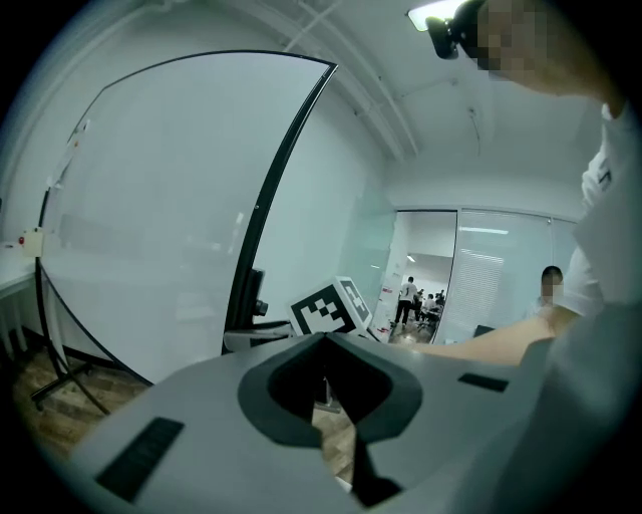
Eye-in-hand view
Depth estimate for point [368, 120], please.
1.87 m or so.

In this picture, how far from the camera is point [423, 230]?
Approximately 2.32 m.

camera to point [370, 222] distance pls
Its depth is about 1.83 m.

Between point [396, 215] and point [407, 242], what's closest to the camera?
Point [396, 215] is closer.

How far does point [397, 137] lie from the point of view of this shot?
Approximately 1.99 m.

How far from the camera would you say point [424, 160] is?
Roughly 1.96 m.

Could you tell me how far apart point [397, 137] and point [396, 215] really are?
The distance is about 1.38 m.

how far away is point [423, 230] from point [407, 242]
It comes to 0.36 m.

